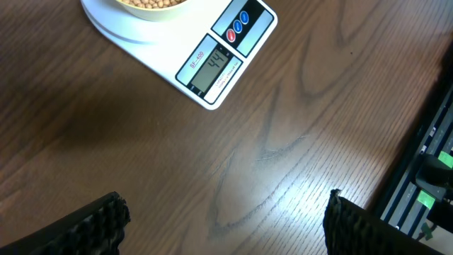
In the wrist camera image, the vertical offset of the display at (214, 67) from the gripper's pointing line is 1.5 cm up.
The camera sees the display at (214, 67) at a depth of 27.6 cm.
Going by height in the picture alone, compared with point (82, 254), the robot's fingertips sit higher.
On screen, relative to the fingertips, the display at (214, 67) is higher.
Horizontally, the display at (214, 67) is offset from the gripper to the left.
